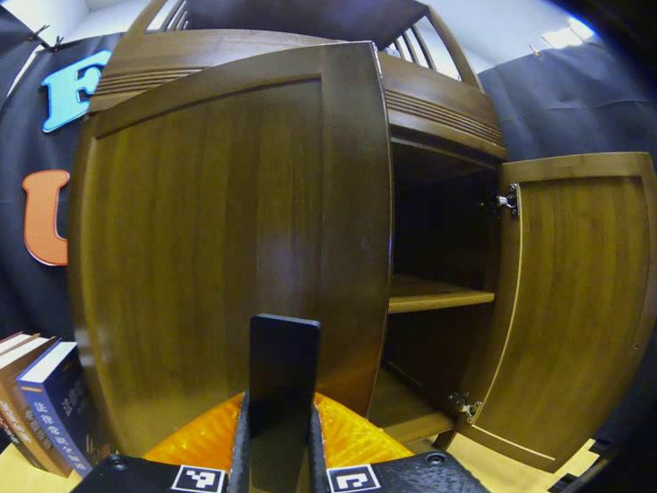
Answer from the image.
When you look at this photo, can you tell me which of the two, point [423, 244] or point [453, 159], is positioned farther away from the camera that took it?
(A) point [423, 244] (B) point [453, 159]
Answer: A
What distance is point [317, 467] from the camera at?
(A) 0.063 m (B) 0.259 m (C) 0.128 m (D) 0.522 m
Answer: A
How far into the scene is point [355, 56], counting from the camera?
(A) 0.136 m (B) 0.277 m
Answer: A
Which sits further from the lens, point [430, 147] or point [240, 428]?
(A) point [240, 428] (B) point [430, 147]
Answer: B
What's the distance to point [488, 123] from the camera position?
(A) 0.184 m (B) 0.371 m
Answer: B
